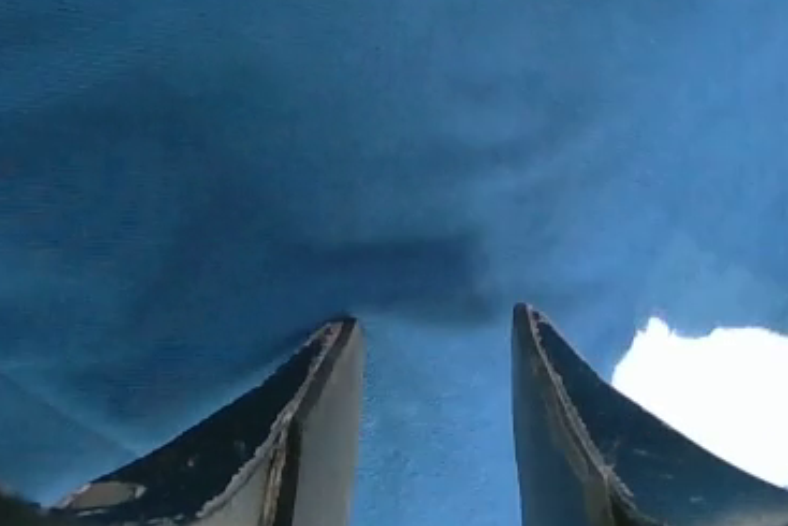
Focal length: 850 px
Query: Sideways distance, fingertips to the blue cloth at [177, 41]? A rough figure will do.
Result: 3 cm left
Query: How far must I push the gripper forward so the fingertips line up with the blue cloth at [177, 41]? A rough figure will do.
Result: 1 cm
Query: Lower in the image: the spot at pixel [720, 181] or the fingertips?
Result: the fingertips
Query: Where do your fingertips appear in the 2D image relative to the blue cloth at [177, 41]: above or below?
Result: below
